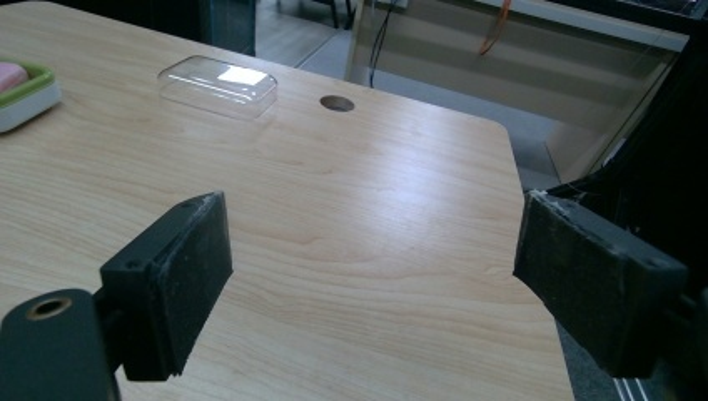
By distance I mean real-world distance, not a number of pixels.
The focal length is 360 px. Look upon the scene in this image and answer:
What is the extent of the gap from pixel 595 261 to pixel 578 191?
4.664ft

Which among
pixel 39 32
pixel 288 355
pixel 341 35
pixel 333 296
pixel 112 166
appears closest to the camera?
pixel 288 355

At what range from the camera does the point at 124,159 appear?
337 mm

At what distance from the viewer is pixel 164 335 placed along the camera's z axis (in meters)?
0.07

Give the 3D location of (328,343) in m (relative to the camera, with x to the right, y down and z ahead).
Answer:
(-0.016, 0.093, 0.234)

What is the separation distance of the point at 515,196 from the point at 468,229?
3.81 inches

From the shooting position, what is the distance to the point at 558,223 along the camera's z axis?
0.273 ft

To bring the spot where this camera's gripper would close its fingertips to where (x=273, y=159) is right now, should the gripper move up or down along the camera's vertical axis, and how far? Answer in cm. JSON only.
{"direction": "up", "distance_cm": 4.9}

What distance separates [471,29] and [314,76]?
1020mm

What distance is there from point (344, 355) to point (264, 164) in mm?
210

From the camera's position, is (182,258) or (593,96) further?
(593,96)

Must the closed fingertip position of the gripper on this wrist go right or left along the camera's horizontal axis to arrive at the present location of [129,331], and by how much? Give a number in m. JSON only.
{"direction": "left", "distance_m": 0.049}

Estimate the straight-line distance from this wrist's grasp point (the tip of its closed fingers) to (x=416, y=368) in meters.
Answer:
0.16

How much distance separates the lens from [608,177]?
3.914 ft

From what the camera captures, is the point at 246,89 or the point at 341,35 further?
the point at 341,35

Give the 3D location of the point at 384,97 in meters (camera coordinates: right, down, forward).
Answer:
(0.048, -0.154, 0.548)

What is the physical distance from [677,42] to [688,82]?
301 mm

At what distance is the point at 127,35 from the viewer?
22.44 inches

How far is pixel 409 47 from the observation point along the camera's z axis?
1434 mm

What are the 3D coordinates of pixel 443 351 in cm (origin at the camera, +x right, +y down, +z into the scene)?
(6.1, 10.2, 24.4)

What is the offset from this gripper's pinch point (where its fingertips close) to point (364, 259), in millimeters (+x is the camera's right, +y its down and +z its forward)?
(0, 42, 182)

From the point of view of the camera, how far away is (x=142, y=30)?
0.60 m

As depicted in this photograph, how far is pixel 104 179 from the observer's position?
1.022ft

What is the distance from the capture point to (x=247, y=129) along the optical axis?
0.41 m

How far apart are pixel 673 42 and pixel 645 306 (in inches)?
61.86

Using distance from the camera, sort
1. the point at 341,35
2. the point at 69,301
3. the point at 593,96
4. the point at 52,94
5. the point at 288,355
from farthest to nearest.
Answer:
1. the point at 341,35
2. the point at 593,96
3. the point at 52,94
4. the point at 288,355
5. the point at 69,301

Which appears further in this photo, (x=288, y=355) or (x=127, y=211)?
(x=127, y=211)
